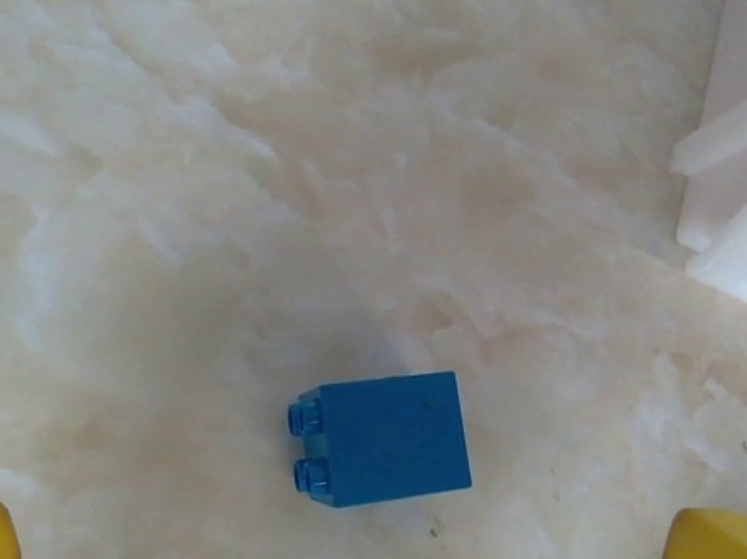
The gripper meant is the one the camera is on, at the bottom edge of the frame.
Question: The blue brick located at (385, 440) — how far ahead of the fingertips along the approach axis? Report lengths in centimeters.
Answer: In the gripper's forward direction, the gap from the tips to the blue brick located at (385, 440) measures 6.8 centimeters.

Question: How far should you strafe to line up with the blue brick located at (385, 440)? Report lengths in centimeters.
Answer: With respect to the gripper tips, the lateral displacement of the blue brick located at (385, 440) is 1.2 centimeters to the right.

